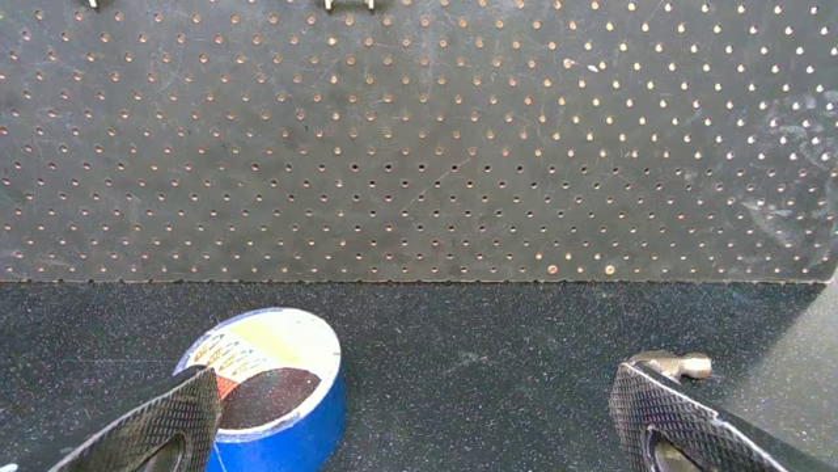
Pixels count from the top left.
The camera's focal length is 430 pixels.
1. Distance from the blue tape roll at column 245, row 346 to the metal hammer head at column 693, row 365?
28.2 cm or so.
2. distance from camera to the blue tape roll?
The camera is 25.6 cm from the blue tape roll.
